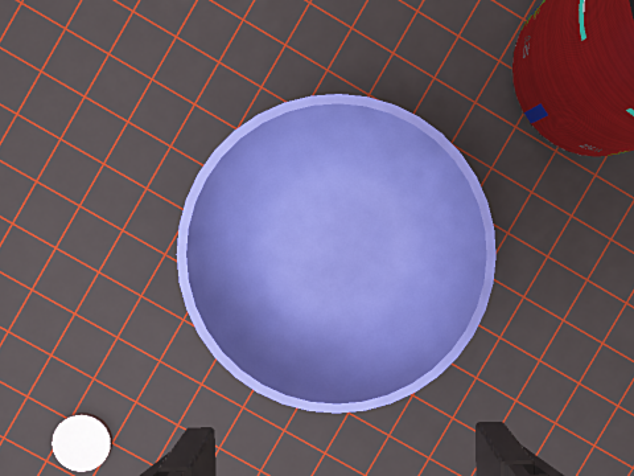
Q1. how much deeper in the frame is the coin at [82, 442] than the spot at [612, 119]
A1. 49mm

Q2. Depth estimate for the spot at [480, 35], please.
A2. 175mm

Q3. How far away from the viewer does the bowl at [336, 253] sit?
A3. 175mm

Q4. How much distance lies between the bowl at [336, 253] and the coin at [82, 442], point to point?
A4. 121mm

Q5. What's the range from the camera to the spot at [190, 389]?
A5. 182mm

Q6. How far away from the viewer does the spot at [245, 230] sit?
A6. 171mm

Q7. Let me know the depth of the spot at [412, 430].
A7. 181mm

